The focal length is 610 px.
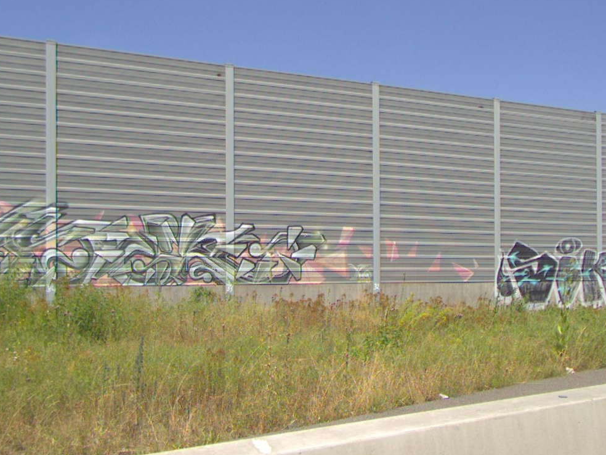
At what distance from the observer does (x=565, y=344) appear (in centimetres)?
963

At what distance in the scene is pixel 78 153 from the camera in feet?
41.9

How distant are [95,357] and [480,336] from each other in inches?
227

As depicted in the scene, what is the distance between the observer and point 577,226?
19.1 meters

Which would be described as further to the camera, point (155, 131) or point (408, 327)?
point (155, 131)

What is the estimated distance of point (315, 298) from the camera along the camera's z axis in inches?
484

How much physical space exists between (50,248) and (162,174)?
9.51ft

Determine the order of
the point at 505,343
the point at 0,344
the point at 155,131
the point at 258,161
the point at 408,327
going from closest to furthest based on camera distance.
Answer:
the point at 0,344, the point at 505,343, the point at 408,327, the point at 155,131, the point at 258,161

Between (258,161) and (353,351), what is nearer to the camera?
(353,351)

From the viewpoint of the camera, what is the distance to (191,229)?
13876mm

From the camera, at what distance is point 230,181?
46.8 ft

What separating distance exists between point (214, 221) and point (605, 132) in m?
13.0

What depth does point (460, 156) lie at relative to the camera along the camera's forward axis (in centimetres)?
1727

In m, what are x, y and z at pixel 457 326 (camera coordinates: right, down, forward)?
(2.65, 1.63, 10.55)

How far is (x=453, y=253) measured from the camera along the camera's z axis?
17065 millimetres

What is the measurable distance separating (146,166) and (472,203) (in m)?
9.13

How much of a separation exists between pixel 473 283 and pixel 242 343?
1038 centimetres

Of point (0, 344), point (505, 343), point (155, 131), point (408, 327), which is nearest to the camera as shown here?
point (0, 344)

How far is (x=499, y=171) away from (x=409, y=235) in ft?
11.6

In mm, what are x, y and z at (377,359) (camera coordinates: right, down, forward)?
(1009, 1731, 8313)

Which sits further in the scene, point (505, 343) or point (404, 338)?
point (404, 338)

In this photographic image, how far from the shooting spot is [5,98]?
481 inches

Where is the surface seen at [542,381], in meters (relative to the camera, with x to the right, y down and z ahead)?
(3.11, 1.95, 8.08)
